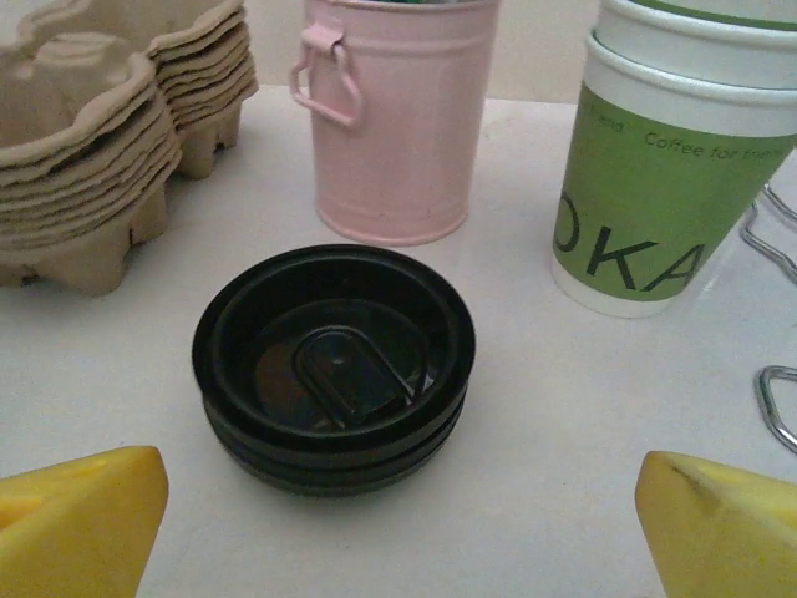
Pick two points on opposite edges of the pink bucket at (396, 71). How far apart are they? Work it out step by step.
Physical span: about 9.0 cm
Edges: (297, 100), (479, 128)
Span in pixels = sqrt((479 - 297)^2 + (128 - 100)^2) = 184 px
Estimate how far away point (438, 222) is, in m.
0.261
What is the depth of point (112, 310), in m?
0.219
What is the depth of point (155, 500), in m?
0.091
